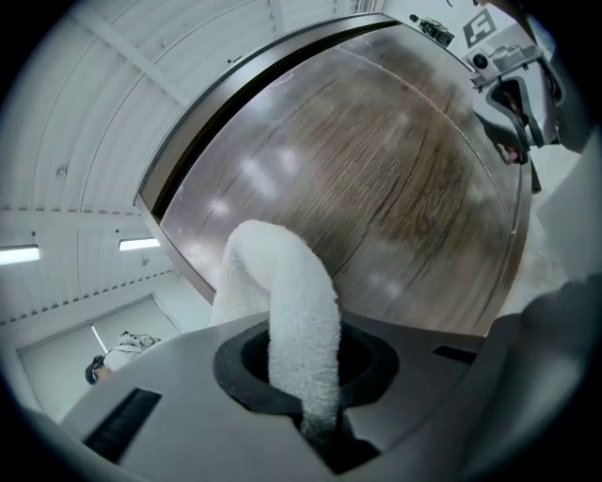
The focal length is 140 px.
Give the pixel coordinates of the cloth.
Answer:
(281,281)

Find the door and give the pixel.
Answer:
(394, 159)

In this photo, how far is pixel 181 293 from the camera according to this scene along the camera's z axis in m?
3.521
